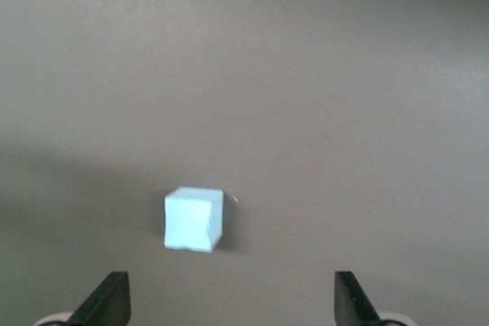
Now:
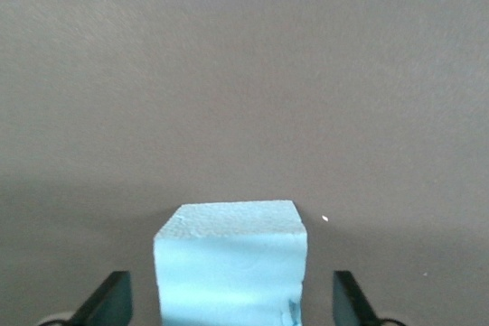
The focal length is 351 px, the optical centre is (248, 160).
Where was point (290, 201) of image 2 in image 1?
[221, 192]
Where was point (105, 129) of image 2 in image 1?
[151, 156]
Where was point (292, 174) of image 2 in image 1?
[222, 181]
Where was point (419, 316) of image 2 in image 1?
[272, 246]
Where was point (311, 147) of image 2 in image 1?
[230, 171]
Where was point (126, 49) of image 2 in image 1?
[161, 126]
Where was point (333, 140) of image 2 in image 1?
[239, 169]
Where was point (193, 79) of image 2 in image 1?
[186, 140]
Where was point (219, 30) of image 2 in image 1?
[197, 122]
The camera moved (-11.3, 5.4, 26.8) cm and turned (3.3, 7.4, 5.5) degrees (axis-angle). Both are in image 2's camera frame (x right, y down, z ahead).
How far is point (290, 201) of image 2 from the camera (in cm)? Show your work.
Same point in image 1: (221, 192)
Lens distortion: small
Without the rotation = (221, 192) rotated by (-3.3, -7.4, -5.5) degrees = (179, 218)
Parallax in x = 179 - 290 = -111 px
Pixels from centre = 179 - 248 = -69 px
Depth = (focal length * move right - pixels from centre * move ahead) / parallax = (351 * (-11.3) - (-69) * 26.8) / (-111) = (-3966.3 - (-1849.2)) / (-111) = -2117.1 / (-111) = 19.1 cm
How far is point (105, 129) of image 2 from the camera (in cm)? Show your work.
Same point in image 1: (151, 156)
Lens distortion: small
Without the rotation = (151, 156) rotated by (-3.3, -7.4, -5.5) degrees = (101, 189)
Parallax in y = 189 - 129 = 60 px
Pixels from centre = 189 - 160 = 29 px
Depth = (focal length * move down - pixels from centre * move ahead) / parallax = (351 * 5.4 - 29 * 26.8) / 60 = (1895.4 - 777.2) / 60 = 1118.2 / 60 = 18.6 cm
